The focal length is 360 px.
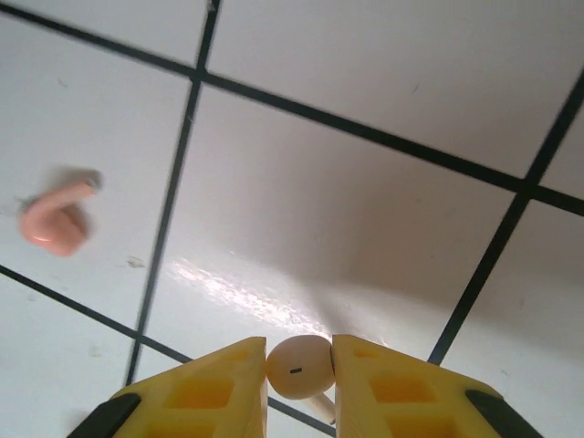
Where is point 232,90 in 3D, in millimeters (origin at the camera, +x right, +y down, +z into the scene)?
(-18, -40, 109)

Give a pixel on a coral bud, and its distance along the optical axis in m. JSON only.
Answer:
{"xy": [57, 219], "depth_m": 0.131}

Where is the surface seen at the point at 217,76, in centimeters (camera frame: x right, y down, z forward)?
(-2.2, -4.5, 10.9)

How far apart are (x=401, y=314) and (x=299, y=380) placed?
0.133 ft

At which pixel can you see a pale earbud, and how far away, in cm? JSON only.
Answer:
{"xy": [294, 370], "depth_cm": 9.0}

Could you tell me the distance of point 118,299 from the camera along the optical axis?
0.139 m

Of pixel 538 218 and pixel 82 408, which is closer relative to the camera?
pixel 538 218

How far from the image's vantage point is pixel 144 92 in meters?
0.116

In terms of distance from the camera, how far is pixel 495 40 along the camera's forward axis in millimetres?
89

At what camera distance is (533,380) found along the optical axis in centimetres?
10.6

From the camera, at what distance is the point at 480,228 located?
0.328 ft

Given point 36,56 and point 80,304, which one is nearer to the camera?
point 36,56

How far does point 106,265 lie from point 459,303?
124 millimetres

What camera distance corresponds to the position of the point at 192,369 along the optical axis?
7.3 centimetres

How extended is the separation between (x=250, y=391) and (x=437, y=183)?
0.239 feet

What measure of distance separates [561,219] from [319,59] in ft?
0.256

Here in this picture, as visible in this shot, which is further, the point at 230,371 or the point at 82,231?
the point at 82,231

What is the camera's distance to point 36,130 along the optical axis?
0.130 meters

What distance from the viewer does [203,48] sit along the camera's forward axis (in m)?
0.108
